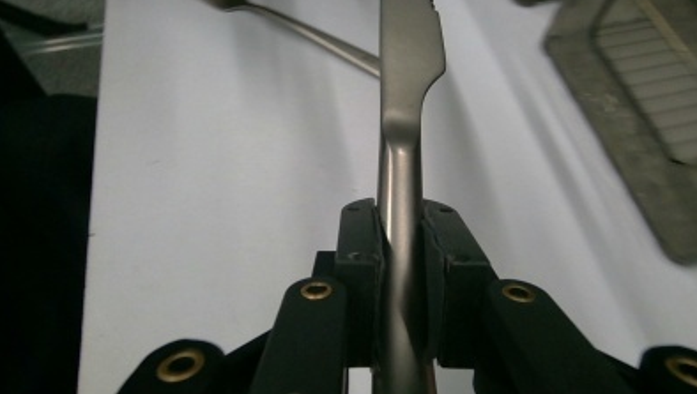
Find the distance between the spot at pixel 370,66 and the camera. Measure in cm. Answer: 22.3
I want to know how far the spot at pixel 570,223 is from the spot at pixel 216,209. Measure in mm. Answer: 170
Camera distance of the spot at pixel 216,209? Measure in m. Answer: 0.189
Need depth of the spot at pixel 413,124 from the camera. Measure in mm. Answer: 99
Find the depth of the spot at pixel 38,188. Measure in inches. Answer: 9.8
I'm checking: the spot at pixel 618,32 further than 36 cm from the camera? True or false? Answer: false
